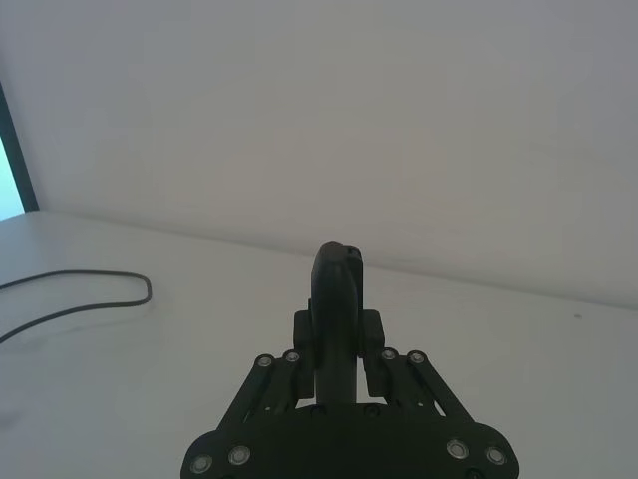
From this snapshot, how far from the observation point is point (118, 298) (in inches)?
17.47

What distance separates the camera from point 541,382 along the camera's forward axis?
0.344 metres

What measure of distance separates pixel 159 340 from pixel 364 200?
29.6 cm

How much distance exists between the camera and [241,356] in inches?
14.05

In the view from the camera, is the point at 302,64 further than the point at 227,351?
Yes

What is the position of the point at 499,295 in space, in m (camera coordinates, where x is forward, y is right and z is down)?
(0.476, 0.218, 0.069)

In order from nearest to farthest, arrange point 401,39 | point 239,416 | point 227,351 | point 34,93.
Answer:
point 239,416 → point 227,351 → point 401,39 → point 34,93

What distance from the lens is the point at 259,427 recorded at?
4.23 inches

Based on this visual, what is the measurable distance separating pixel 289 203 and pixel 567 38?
366 mm

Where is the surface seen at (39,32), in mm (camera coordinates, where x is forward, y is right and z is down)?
(555, -402, -296)

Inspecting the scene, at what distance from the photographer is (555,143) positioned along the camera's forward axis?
0.424 metres

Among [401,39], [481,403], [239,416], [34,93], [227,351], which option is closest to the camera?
[239,416]

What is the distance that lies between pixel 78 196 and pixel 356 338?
0.679 meters

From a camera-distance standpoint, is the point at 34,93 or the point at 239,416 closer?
the point at 239,416

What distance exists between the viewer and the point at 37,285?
0.461 m

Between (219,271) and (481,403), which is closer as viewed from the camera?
(481,403)

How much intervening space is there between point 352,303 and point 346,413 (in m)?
0.051

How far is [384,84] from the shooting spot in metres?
0.451

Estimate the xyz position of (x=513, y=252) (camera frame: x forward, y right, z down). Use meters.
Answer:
(0.489, 0.242, 0.017)

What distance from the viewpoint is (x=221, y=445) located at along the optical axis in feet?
0.334

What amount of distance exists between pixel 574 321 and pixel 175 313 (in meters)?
0.438

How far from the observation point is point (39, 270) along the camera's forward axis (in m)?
0.493

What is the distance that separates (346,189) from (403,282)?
14.3 cm
